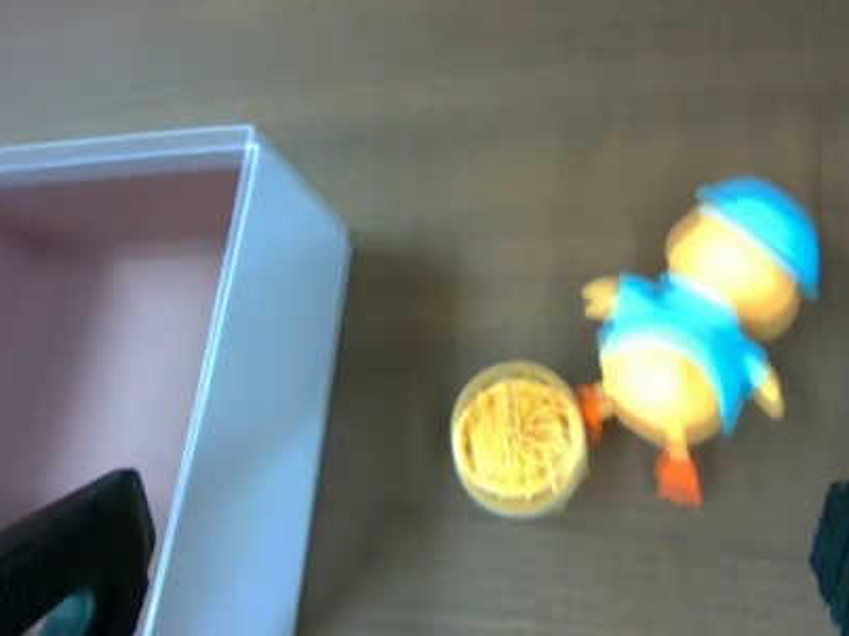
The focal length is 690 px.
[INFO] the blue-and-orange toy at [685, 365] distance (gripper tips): 151 mm
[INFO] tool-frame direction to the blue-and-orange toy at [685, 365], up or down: down
